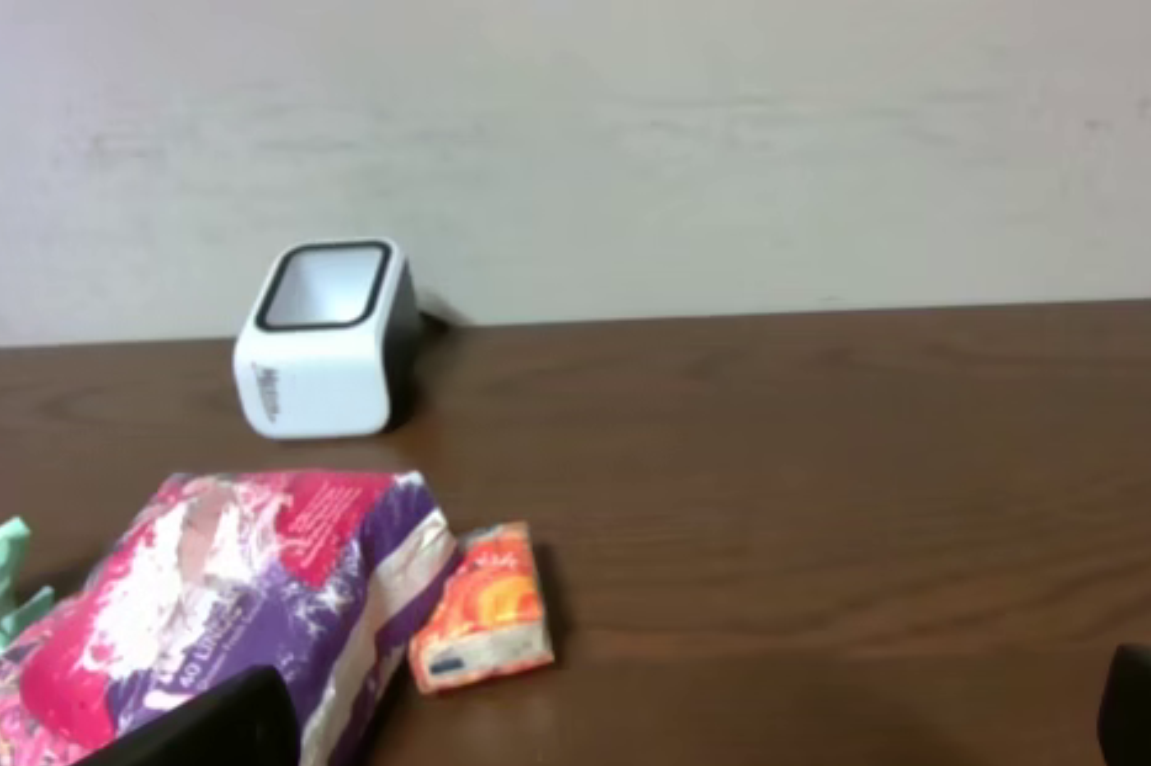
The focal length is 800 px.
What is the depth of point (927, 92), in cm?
52.6
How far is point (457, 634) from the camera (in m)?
0.295
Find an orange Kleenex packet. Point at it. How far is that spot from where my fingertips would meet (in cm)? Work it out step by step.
Where the fingertips would meet: pixel (681, 733), depth ≈ 9.5 cm
Orange Kleenex packet: pixel (479, 641), depth ≈ 29.5 cm
Forward = object depth − fingertip depth = 29.5 − 9.5 = 20.0 cm
Right of the fingertips ≈ -7.5 cm
Down from the fingertips ≈ 4.0 cm
Total distance = √(forward² + right² + down²) = √(20.0² + (-7.5)² + 4.0²) = 21.7 cm
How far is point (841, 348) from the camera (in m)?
0.550
